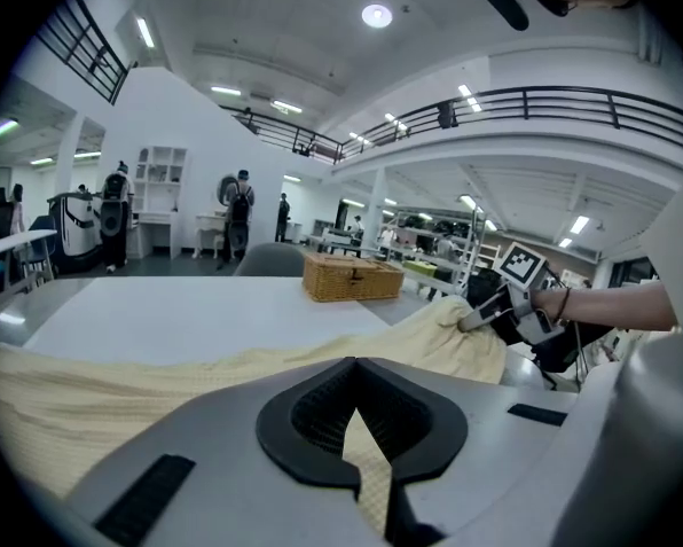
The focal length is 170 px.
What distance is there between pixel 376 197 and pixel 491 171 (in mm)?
2345

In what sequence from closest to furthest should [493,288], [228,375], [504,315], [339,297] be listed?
[228,375] < [504,315] < [339,297] < [493,288]

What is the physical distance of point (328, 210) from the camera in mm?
6575

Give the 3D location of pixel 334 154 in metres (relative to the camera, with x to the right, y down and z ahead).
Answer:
(-0.306, -4.135, 5.326)

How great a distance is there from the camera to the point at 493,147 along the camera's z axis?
1485 millimetres

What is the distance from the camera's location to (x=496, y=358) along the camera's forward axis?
216mm

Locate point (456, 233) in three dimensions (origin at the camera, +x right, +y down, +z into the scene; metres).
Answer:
(1.702, -0.600, 2.232)

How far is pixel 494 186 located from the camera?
2.698m

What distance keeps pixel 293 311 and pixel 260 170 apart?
3774mm

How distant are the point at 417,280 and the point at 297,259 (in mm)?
2682

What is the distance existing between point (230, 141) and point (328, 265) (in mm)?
3879

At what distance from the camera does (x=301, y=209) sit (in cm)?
606.2

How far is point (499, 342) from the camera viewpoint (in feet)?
0.743

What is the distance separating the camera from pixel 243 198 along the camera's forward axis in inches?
95.55

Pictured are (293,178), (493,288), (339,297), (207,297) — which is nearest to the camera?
(207,297)

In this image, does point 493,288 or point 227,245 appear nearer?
point 493,288

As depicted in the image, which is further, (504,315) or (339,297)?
(339,297)

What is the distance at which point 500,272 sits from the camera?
0.221 metres

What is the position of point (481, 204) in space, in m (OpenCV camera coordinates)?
(3.750, -1.867, 3.654)

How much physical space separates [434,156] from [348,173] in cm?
261.0

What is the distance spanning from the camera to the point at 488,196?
3.117m

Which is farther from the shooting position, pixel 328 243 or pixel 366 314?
pixel 328 243

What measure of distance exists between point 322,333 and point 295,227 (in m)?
6.237
